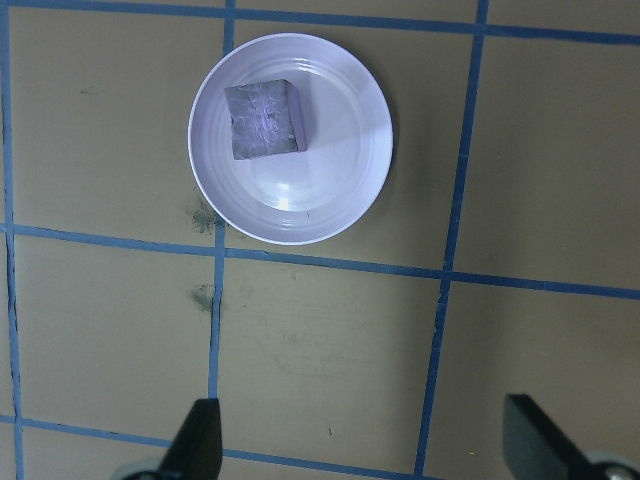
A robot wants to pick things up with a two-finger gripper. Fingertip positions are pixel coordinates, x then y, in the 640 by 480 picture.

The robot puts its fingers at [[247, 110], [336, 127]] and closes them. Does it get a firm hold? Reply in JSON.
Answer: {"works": false, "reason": "finger_hits_object"}

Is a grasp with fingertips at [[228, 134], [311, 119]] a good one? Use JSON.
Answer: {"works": true}

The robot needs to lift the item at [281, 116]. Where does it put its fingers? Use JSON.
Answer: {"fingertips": [[229, 127], [310, 116]]}

